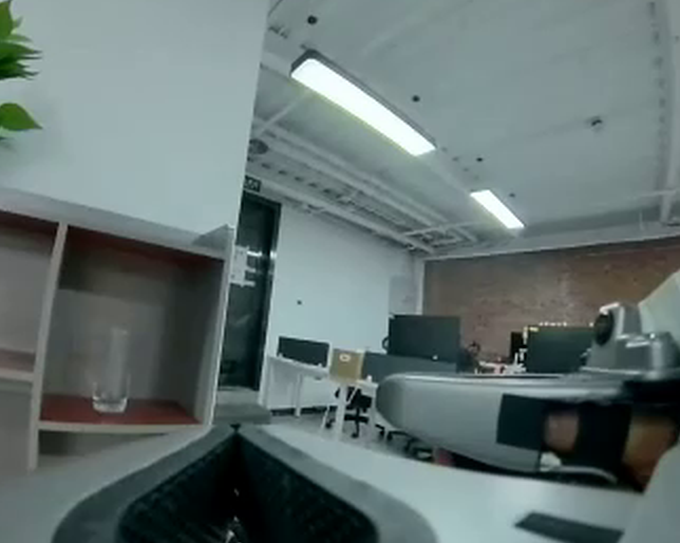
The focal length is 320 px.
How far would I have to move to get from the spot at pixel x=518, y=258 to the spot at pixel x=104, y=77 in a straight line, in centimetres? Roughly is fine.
Around 550 cm, point to point.

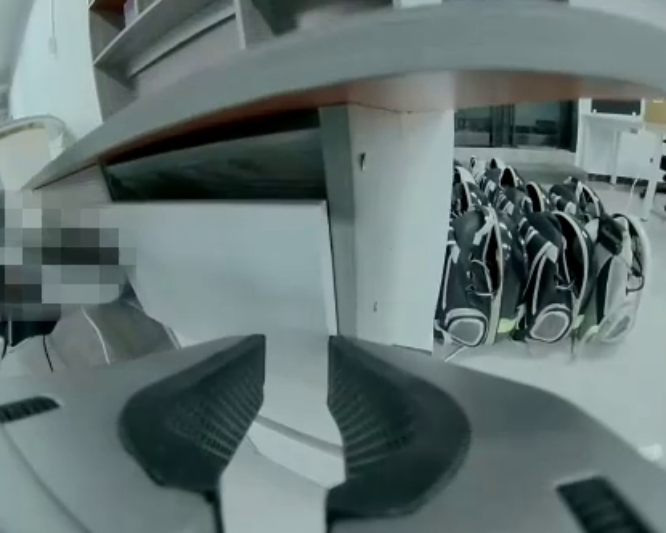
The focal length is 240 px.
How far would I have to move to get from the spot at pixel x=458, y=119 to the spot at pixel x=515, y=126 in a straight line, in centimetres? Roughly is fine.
Around 71 cm, point to point.

